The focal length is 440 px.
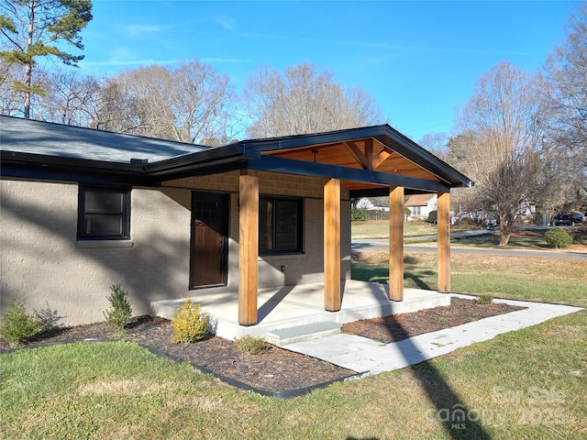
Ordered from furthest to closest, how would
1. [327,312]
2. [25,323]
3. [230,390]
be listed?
[327,312] > [25,323] > [230,390]

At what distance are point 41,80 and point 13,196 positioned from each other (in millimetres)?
23092

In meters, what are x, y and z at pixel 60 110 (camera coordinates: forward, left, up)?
(26.42, 14.03, 6.59)

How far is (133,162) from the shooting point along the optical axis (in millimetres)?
7277

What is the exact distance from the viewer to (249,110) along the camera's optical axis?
115 ft

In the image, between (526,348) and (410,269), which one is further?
(410,269)

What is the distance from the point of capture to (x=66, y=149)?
7.20 m

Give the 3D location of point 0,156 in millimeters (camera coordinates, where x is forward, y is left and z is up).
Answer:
(5988, 3993, 868)

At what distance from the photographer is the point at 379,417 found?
12.6 feet

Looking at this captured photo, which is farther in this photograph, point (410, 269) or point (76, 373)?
point (410, 269)

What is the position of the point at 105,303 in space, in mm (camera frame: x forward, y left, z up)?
(7438, 3189, -1420)

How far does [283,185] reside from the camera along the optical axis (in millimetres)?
10492

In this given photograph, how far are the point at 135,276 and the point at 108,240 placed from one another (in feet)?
2.60

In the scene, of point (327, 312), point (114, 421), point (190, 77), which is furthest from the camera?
point (190, 77)

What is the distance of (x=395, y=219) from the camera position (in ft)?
29.0

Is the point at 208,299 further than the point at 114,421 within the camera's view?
Yes

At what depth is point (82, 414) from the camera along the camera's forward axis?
365 cm

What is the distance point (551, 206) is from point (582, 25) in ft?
34.7

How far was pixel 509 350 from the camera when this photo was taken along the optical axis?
238 inches

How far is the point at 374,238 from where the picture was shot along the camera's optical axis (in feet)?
114

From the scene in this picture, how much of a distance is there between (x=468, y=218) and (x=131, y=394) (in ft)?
149

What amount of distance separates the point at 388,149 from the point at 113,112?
81.4 feet

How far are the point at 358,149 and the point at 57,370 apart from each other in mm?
5755
